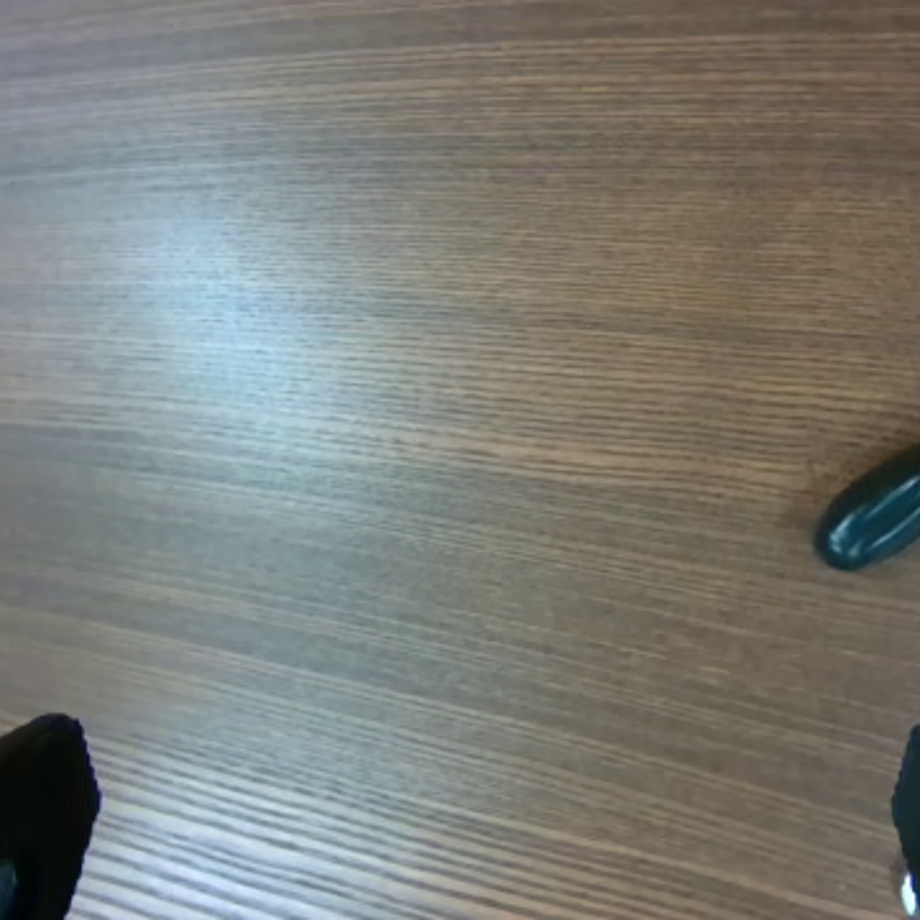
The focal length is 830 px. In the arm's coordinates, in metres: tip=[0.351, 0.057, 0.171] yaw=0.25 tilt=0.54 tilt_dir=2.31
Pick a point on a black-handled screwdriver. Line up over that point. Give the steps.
Black-handled screwdriver: at (900, 497)
Where the gripper would land: (650, 588)
Offset right in the picture ≈ 0.072 m
Offset up in the picture ≈ 0.030 m
Picture right, in the arm's axes = (cos(yaw), sin(yaw)) = (cos(0.25), sin(0.25)) = (0.969, 0.247)
Picture up, in the arm's axes = (-sin(yaw), cos(yaw)) = (-0.247, 0.969)
Move = offset right × picture right + offset up × picture up = 0.072 × (0.969, 0.247) + 0.030 × (-0.247, 0.969) = (0.062, 0.047) m
Goal = tip + move = (0.351, 0.057) + (0.062, 0.047) = (0.413, 0.104) m
Distance to move = √(0.062² + 0.047²) = 0.078 m
Lined up before the move (within 0.02 m)? 0.078 ≥ 0.02, so no
